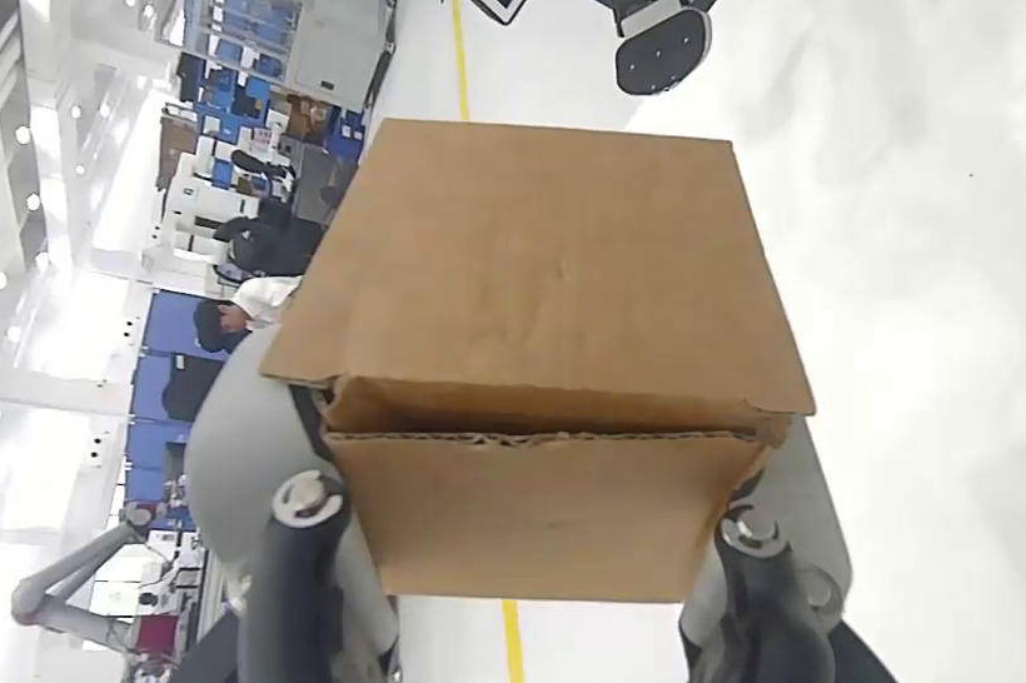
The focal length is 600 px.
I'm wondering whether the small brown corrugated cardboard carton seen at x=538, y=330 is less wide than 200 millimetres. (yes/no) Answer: yes
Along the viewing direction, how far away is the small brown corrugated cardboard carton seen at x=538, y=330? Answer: about 96 millimetres
